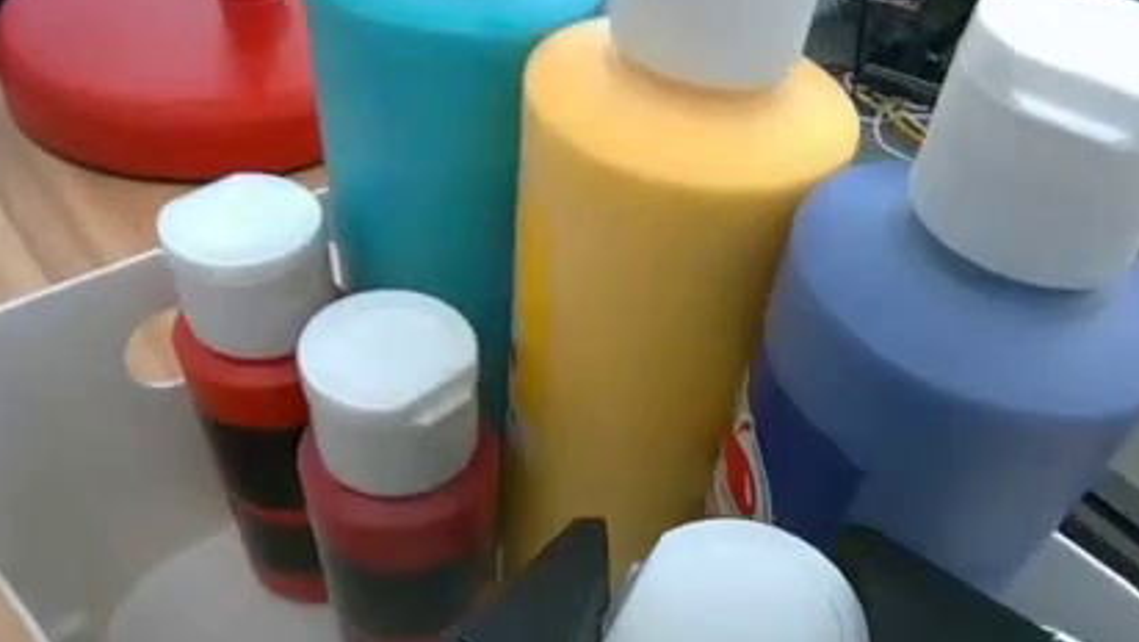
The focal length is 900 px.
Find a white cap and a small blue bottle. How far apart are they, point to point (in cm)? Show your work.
White cap: at (1093, 89), depth: about 8.1 cm
Small blue bottle: at (971, 358), depth: about 9.3 cm
Gap across the image: about 2.4 cm
Depth gap = 9.3 - 8.1 = 1.2 cm
Straight-line distance = sqrt(gap across the image^2 + depth gap^2) = sqrt(2.4^2 + 1.2^2) = 2.7 cm
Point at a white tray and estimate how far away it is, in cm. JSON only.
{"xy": [48, 452], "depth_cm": 17.3}
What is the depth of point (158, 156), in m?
0.31
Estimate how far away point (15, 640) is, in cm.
20.3
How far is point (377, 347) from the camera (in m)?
0.14
